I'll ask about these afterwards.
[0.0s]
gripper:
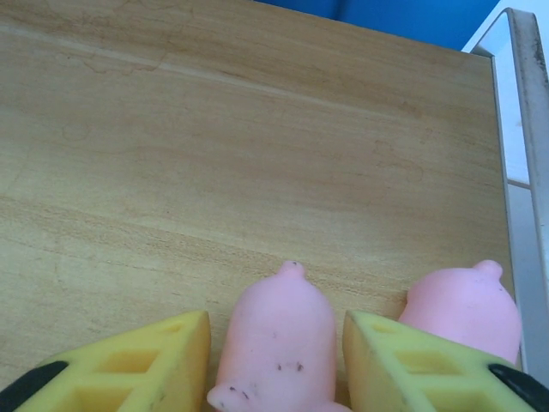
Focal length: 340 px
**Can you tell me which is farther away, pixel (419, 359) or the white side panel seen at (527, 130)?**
white side panel seen at (527, 130)

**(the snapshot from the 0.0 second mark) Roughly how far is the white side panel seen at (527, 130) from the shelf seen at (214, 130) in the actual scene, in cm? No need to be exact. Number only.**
11

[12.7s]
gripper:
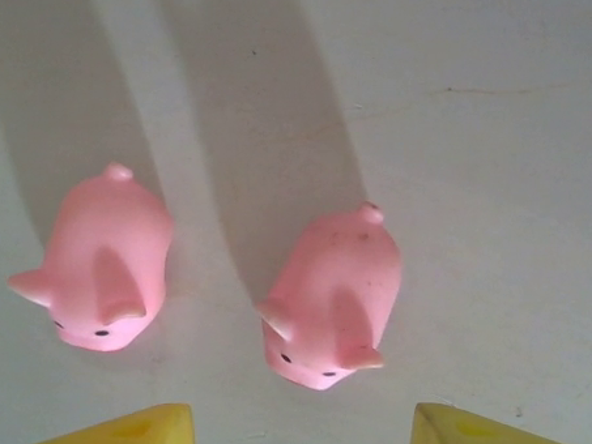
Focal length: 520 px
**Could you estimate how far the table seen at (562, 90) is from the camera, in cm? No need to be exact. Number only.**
15

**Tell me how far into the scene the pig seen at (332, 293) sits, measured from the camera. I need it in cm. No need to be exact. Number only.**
12

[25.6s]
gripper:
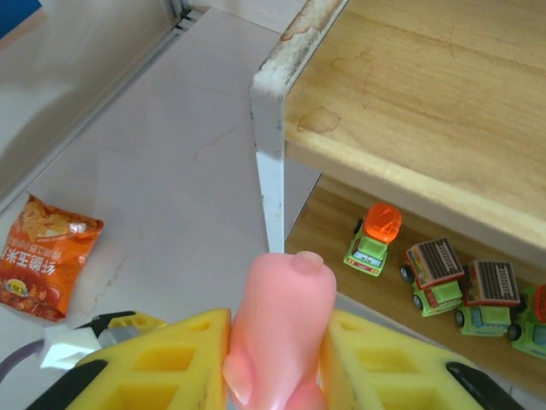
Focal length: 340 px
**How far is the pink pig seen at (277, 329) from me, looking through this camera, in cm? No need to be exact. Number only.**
8

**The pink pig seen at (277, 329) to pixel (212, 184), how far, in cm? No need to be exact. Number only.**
42

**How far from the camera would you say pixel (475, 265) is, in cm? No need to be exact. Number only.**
23

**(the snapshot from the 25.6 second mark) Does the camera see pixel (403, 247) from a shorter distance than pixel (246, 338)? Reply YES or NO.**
NO

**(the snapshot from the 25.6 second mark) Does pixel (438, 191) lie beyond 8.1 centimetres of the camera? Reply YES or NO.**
YES

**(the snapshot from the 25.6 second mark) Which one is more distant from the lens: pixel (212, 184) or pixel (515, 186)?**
pixel (212, 184)

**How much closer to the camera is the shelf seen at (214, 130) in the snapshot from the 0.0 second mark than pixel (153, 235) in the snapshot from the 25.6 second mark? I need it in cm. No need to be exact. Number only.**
33

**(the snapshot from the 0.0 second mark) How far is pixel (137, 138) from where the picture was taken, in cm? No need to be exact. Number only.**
13

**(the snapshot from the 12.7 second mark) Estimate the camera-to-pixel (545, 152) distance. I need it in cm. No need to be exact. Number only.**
15

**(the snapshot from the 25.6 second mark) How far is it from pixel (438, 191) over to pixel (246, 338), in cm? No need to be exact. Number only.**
8

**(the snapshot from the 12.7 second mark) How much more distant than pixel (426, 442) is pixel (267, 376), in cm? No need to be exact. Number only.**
6

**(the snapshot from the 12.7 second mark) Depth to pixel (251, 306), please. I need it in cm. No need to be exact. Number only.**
15

